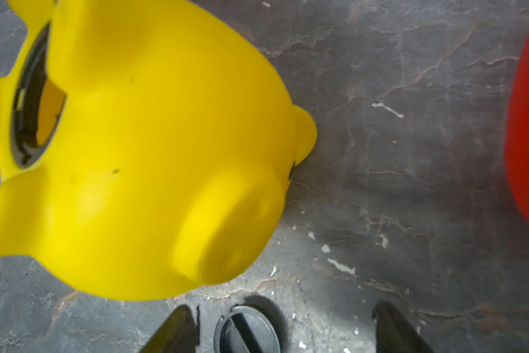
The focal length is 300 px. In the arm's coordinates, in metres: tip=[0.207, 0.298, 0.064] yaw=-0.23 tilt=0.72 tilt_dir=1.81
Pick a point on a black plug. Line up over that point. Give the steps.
Black plug: pixel (248, 346)
Spot straight below the gripper: (327, 279)
Error right in the picture ≈ -0.041 m
Error up in the picture ≈ -0.033 m
Picture right, in the arm's axes = (cos(yaw), sin(yaw)) = (cos(-0.23), sin(-0.23)) = (0.974, -0.228)
Picture up, in the arm's axes = (-sin(yaw), cos(yaw)) = (0.228, 0.974)
Move = error right · picture right + error up · picture up = -0.041 · (0.974, -0.228) + (-0.033) · (0.228, 0.974) = (-0.047, -0.023) m
New position = tip + move = (0.207, 0.298) + (-0.047, -0.023) = (0.160, 0.275) m
Length of the move = √((-0.047)² + (-0.023)²) = 0.052 m
Lined up before the move (within 0.02 m)? 0.052 ≥ 0.02, so no
